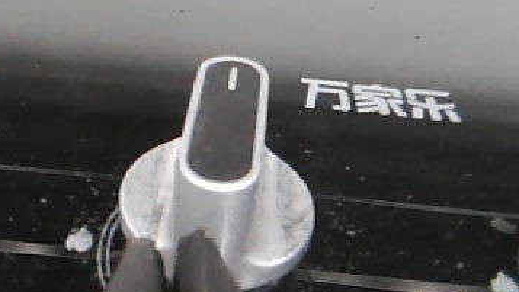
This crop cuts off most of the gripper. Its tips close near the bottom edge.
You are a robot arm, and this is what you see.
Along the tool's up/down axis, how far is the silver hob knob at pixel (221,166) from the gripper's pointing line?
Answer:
Up by 0.012 meters.
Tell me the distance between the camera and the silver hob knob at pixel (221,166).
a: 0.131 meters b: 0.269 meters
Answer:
a
